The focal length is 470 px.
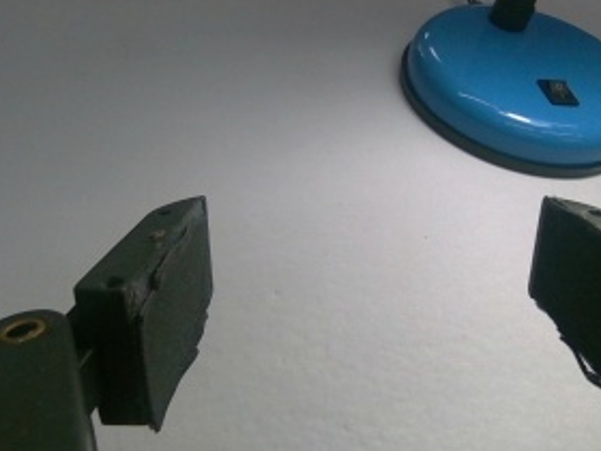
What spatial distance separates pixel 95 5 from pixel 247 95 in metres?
0.13

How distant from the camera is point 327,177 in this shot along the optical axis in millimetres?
219

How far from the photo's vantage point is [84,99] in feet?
0.79

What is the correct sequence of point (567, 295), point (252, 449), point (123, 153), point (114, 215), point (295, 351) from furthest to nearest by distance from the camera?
1. point (123, 153)
2. point (114, 215)
3. point (295, 351)
4. point (252, 449)
5. point (567, 295)

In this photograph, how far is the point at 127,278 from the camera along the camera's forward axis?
0.07 m

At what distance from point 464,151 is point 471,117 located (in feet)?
0.06

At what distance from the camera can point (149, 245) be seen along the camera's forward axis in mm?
77

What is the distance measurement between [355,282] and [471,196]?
78mm

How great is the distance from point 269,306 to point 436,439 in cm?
7.3

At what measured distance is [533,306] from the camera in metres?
0.18

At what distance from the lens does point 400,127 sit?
0.25 m

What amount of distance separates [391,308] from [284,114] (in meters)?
0.12

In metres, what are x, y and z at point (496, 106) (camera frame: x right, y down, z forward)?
(0.099, -0.060, 0.228)

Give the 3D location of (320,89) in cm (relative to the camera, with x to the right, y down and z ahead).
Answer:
(1.2, -7.7, 26.1)

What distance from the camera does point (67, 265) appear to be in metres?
0.18

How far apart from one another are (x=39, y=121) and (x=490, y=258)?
8.63 inches

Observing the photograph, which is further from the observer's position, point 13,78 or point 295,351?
point 13,78

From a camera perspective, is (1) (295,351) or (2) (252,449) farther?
(1) (295,351)

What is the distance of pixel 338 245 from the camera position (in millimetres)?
195

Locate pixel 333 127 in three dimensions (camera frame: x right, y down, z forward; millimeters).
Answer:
(18, -51, 241)

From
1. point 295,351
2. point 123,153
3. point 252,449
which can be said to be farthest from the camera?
point 123,153

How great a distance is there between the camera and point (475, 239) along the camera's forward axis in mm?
202

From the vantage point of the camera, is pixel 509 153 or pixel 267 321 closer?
pixel 267 321
